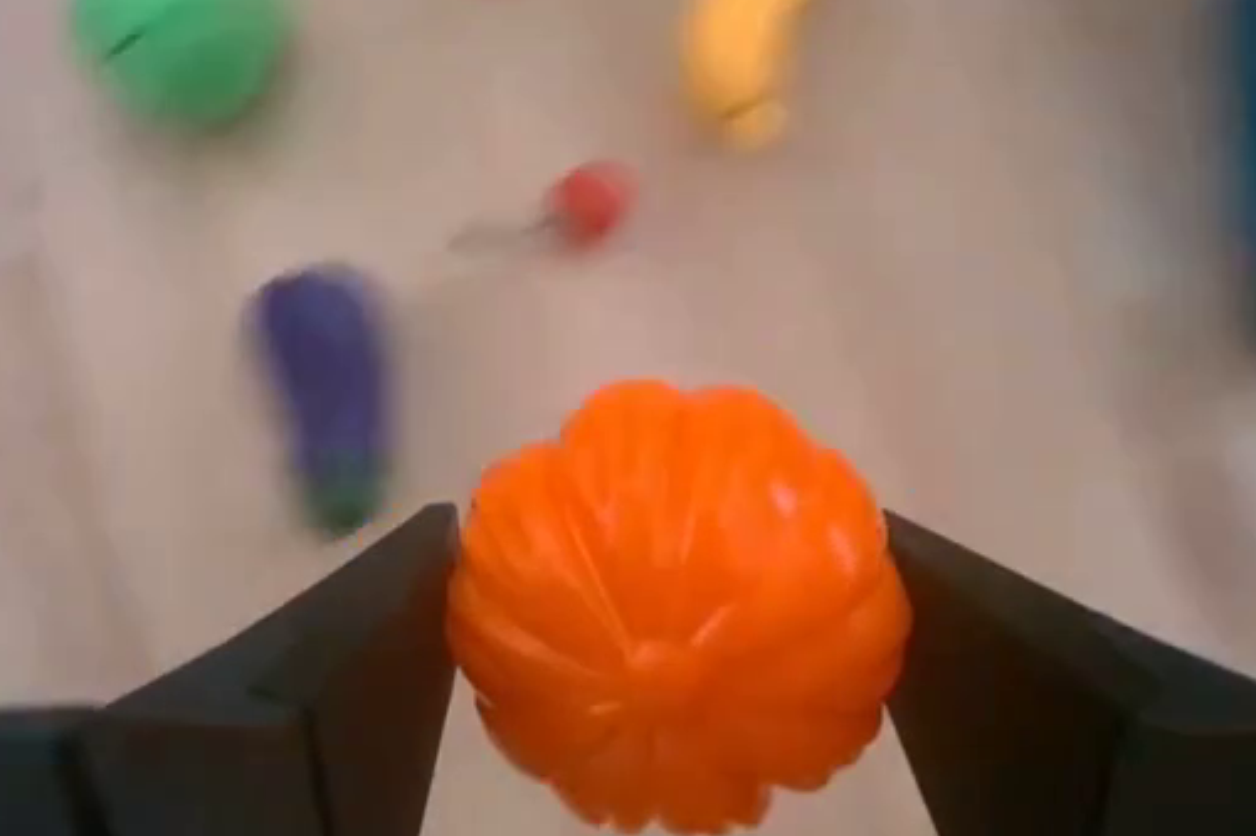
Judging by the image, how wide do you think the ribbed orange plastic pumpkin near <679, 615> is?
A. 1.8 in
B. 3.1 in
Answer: A.
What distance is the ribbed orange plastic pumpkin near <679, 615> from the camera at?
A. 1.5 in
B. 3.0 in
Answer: B.
